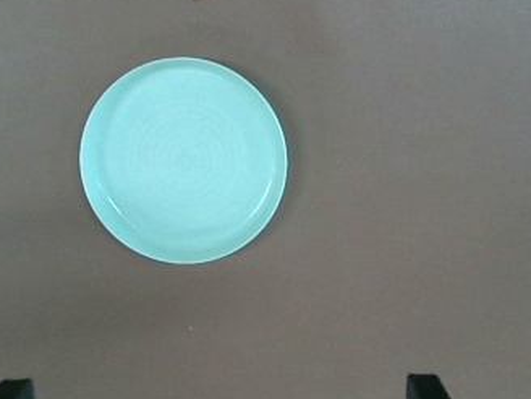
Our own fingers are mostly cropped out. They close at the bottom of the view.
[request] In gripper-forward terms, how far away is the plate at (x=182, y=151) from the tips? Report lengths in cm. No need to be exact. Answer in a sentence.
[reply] The forward distance from the fingertips along the gripper's axis to the plate at (x=182, y=151) is 41 centimetres.
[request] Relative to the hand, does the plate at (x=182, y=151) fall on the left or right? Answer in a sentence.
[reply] To grasp the plate at (x=182, y=151), the jaws have to slide left.
